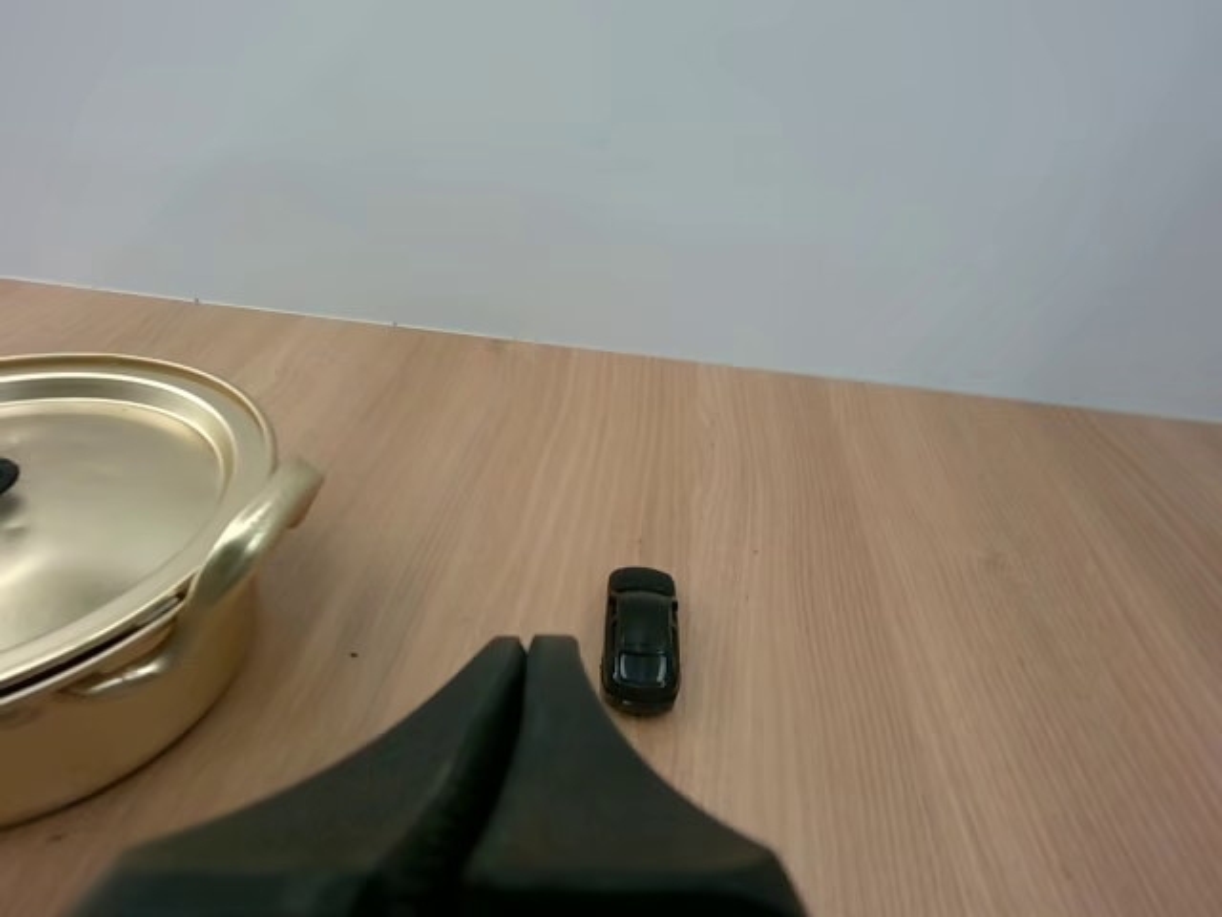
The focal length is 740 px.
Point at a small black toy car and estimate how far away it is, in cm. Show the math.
Pixel: (640, 639)
Edge pixels: (604, 640), (678, 640)
Apparent size = 678 - 604 = 74 px
Real size ≈ 2.6 cm
Depth = focal length * real size / apparent size = 740 * 2.6 / 74 = 26.0 cm
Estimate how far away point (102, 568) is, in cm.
20.6
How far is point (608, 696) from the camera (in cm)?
25.4
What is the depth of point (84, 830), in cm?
21.3
